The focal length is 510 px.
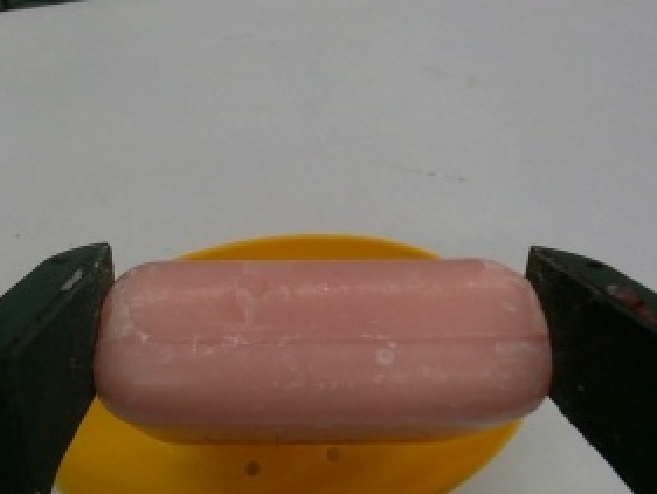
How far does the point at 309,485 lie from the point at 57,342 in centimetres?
10.3

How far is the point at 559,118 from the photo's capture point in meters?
0.272

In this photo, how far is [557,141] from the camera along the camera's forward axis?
10.31 inches

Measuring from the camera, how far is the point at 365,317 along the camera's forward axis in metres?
0.082

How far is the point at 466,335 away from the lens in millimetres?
83

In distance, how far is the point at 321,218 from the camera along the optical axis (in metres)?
0.222

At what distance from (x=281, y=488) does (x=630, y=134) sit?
0.239 metres

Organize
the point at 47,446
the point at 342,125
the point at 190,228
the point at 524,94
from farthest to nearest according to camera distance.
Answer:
the point at 524,94 > the point at 342,125 > the point at 190,228 > the point at 47,446

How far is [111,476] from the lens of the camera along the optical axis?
0.455ft

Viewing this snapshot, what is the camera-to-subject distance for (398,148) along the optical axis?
0.249 m

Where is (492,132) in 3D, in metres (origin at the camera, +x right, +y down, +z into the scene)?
(0.079, -0.057, 0.261)

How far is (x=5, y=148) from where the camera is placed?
22.5 cm

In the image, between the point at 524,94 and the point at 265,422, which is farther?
the point at 524,94

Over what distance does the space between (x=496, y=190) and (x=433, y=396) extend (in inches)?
6.99

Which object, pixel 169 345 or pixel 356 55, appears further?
pixel 356 55

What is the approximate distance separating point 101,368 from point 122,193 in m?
0.158

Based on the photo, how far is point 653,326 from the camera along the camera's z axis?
0.073 m

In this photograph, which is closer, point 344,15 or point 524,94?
point 524,94

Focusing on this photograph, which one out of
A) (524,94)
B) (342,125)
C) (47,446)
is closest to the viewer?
(47,446)

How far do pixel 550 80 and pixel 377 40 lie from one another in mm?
95

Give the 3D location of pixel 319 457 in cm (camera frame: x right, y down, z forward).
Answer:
(-0.3, 6.3, 15.2)

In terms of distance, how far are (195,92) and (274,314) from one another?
20.8 cm

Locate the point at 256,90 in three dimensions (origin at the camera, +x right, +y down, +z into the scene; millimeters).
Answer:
(-38, -82, 262)
